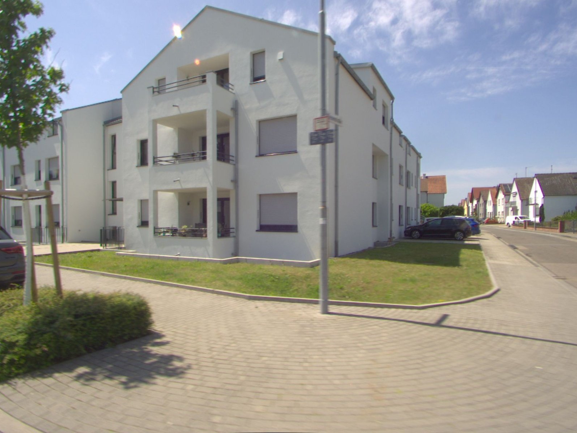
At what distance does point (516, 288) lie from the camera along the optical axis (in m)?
8.01

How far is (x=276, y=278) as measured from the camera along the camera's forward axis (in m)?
10.1

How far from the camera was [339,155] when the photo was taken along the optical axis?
1398 cm

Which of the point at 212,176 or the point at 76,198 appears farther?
the point at 76,198

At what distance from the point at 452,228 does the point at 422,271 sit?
49.1 feet

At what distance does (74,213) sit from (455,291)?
69.7 ft

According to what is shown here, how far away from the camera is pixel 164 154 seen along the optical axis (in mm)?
16506

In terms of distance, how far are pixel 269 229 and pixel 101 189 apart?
14143 mm

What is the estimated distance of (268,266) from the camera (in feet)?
38.3

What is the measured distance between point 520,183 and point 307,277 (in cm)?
7428

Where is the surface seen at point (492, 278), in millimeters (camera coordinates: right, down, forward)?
(5132, 1500, 9167)

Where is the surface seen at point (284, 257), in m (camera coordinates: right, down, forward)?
(-0.15, 1.52, 13.61)

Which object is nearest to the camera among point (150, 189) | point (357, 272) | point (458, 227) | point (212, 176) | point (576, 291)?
point (576, 291)

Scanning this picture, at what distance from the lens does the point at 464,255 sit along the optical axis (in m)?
14.0

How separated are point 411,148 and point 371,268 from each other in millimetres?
22205

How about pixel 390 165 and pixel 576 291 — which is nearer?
pixel 576 291

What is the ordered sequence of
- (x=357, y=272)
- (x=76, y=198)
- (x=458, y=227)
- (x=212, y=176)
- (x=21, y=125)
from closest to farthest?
1. (x=21, y=125)
2. (x=357, y=272)
3. (x=212, y=176)
4. (x=76, y=198)
5. (x=458, y=227)

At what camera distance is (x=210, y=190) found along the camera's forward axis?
1337 cm

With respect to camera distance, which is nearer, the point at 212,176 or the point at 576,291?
the point at 576,291

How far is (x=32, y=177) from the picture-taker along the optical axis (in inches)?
915

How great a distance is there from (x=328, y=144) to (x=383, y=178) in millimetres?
17745

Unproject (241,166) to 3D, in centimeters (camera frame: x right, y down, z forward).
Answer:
(-196, -200, 1459)

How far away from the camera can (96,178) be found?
2209 centimetres
